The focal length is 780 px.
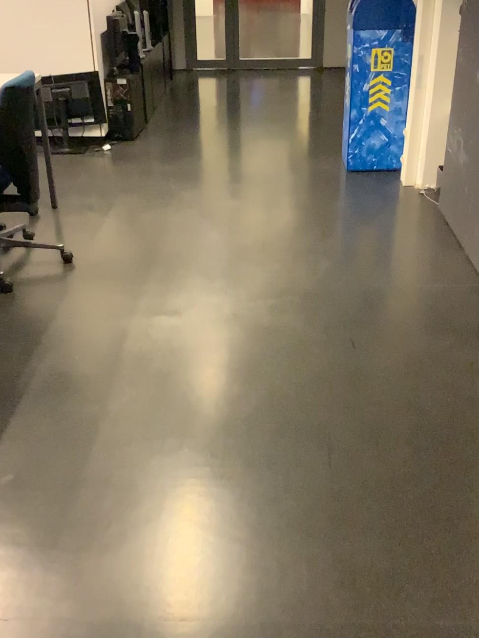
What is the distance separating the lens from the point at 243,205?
4485 millimetres

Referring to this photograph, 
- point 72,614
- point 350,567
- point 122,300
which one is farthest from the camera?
point 122,300

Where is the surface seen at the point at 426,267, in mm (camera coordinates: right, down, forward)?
(886, -244, 3691)

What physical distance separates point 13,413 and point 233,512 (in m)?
0.90

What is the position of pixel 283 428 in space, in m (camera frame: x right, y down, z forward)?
(0.15, 0.36, 2.52)

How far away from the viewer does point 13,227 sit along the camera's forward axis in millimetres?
4085

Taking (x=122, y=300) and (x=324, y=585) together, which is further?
(x=122, y=300)

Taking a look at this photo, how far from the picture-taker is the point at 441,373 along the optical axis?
281 cm

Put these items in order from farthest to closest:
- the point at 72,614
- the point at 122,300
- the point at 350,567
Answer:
1. the point at 122,300
2. the point at 350,567
3. the point at 72,614

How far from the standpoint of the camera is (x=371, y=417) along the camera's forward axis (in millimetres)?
2564

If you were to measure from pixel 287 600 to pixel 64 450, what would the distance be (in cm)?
91

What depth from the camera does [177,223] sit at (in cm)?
424

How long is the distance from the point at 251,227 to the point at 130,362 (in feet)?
4.91

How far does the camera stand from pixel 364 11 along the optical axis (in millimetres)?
4786

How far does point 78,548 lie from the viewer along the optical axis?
2029 millimetres

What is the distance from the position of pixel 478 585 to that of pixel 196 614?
0.70 meters

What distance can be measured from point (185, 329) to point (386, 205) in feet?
5.99

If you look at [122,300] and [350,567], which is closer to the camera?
[350,567]

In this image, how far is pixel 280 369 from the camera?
2855 mm

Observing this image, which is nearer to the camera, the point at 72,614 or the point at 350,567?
the point at 72,614

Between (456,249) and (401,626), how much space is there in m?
2.44

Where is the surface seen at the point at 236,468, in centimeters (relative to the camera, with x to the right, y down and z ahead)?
(-1, 45, 233)

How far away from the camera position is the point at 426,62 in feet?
14.6
